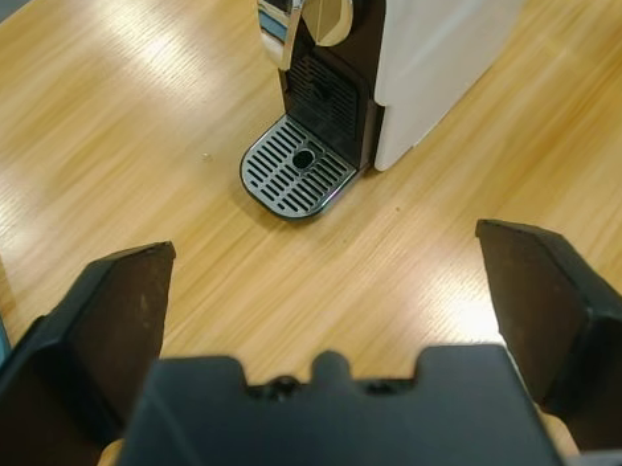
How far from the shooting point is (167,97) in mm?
397

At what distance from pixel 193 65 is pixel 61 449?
0.401 metres

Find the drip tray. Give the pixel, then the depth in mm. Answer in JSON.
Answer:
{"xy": [301, 168], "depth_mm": 336}

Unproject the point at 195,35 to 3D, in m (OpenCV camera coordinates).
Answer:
(-0.117, -0.199, 0.424)

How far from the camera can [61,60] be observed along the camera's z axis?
0.418 meters

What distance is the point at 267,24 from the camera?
220 mm

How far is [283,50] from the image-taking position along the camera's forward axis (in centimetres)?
22.3

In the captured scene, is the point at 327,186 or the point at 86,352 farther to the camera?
the point at 327,186

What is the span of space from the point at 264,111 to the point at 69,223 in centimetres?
20.2

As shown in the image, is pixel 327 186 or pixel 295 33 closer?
pixel 295 33

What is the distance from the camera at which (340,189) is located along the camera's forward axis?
33.1 centimetres

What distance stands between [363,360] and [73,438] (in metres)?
0.251

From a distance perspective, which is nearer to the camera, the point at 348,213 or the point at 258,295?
the point at 258,295

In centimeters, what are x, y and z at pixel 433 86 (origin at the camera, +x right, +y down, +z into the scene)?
(9.1, -10.7, 30.0)

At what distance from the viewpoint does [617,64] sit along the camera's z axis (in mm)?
394

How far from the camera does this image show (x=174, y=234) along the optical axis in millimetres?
346

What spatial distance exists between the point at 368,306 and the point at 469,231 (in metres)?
0.111

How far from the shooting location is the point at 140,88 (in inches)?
15.84
